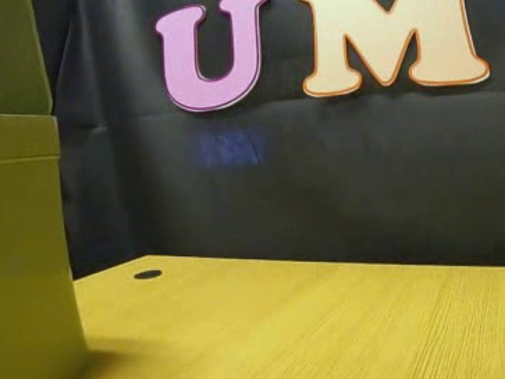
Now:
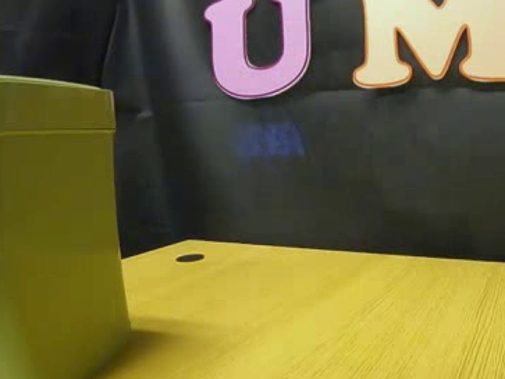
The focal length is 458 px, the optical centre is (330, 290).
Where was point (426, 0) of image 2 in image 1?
[375, 6]
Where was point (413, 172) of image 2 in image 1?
[365, 179]
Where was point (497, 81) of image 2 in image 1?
[447, 85]
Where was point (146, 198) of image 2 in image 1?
[103, 215]
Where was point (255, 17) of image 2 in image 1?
[205, 28]
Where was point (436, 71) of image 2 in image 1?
[385, 77]
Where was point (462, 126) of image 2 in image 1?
[414, 131]
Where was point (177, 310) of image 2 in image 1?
[133, 328]
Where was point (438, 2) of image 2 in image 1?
[387, 7]
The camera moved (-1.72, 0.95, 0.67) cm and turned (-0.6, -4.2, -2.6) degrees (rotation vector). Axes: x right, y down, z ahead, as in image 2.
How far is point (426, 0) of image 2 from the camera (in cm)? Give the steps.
In image 1: (375, 6)
Lens distortion: too large to triangulate
Depth by eye ~ 69.5 cm
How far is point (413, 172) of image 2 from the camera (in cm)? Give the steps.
In image 1: (365, 179)
Lens distortion: too large to triangulate
Depth by eye ~ 81.3 cm
